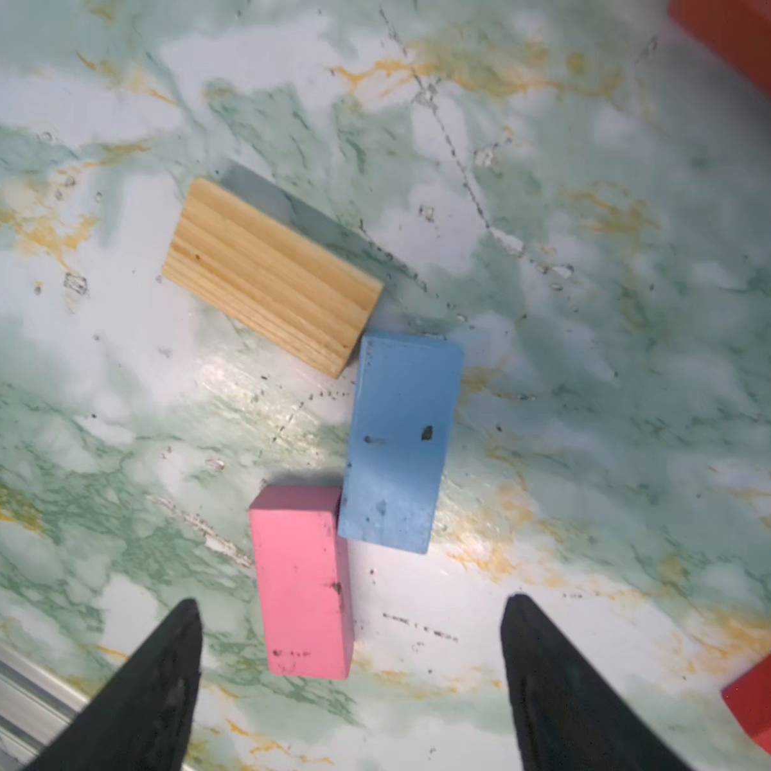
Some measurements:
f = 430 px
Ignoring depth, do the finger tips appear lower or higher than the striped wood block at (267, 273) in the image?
Lower

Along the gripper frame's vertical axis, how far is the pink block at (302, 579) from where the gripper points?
Down by 3.1 cm

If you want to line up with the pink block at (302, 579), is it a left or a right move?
Left

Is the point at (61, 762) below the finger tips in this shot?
Yes

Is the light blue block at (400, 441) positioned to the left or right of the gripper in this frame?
Right

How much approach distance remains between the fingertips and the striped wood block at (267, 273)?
5.9 cm

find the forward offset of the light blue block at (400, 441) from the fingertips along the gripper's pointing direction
4.3 cm

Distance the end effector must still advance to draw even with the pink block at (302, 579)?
3.6 cm

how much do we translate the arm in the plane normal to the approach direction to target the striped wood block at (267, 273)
Left by 2.2 cm, up by 5.8 cm

